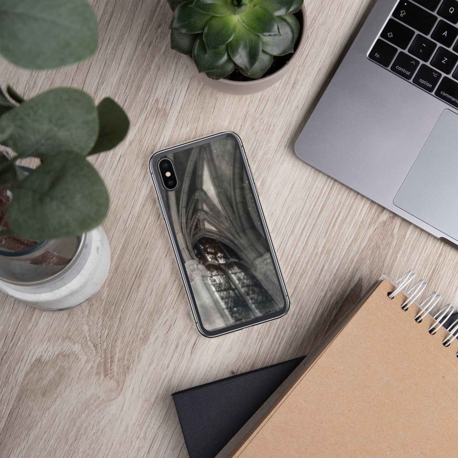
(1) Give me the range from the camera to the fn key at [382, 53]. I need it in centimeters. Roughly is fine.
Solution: The fn key at [382, 53] sits about 44 cm away.
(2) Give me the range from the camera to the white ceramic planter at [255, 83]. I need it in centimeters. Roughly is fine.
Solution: The white ceramic planter at [255, 83] sits about 39 cm away.
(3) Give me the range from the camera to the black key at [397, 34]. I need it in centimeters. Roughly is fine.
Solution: The black key at [397, 34] sits about 44 cm away.
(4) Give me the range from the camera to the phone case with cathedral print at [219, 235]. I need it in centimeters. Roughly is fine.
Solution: The phone case with cathedral print at [219, 235] sits about 46 cm away.
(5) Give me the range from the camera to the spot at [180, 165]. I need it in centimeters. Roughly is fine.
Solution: The spot at [180, 165] sits about 46 cm away.
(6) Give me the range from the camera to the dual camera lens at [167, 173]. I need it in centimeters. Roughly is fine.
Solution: The dual camera lens at [167, 173] sits about 45 cm away.
